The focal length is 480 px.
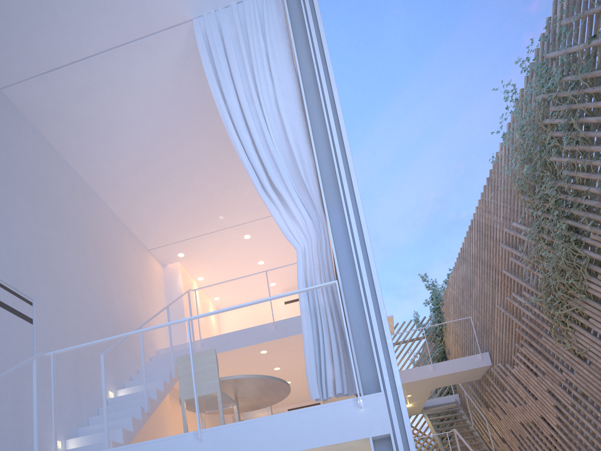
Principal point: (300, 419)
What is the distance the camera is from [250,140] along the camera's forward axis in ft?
7.79

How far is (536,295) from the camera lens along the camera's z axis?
4.29m

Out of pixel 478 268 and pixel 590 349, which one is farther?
pixel 478 268

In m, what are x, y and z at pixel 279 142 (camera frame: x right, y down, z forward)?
(-0.10, -1.37, 2.39)

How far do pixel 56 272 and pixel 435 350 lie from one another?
242 inches

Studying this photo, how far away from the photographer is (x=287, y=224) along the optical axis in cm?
223

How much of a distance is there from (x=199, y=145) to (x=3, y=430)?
241 centimetres

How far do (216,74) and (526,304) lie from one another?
3.17 m

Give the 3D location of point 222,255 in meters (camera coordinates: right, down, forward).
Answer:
(-0.77, -1.62, 4.76)

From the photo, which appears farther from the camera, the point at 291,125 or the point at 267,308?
the point at 267,308

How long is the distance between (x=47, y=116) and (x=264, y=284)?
2651 mm

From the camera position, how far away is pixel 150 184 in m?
3.74

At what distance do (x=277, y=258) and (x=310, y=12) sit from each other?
8.72ft

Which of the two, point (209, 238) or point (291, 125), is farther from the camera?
point (209, 238)

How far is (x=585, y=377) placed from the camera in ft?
11.8

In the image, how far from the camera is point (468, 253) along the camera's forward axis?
19.2ft

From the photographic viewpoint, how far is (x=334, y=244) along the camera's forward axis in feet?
6.80

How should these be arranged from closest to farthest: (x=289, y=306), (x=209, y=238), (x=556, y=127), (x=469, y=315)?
(x=556, y=127)
(x=209, y=238)
(x=289, y=306)
(x=469, y=315)

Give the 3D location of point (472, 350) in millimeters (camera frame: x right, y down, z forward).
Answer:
(2265, -905, 6349)

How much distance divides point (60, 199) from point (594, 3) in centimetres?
347

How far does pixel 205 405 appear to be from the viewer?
2301 mm

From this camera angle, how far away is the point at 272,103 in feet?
7.96

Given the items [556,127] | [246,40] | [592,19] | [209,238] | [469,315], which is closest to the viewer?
[246,40]
